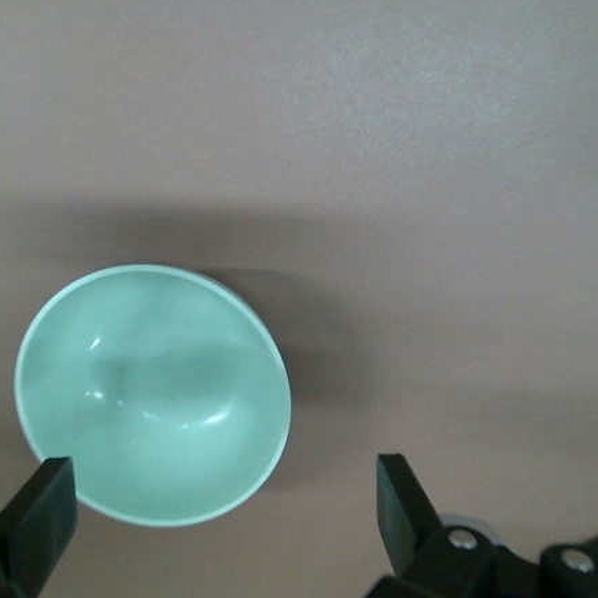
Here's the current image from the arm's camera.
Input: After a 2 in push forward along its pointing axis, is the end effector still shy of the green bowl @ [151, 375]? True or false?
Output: true
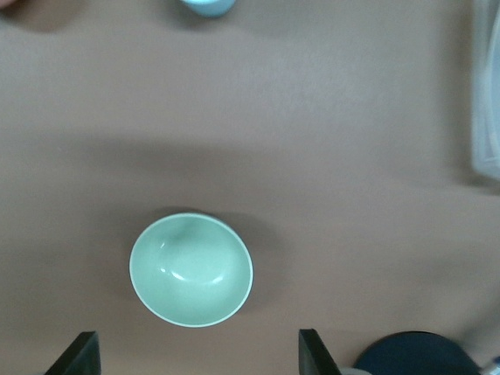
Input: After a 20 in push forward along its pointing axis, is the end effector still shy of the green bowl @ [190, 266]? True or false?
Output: false
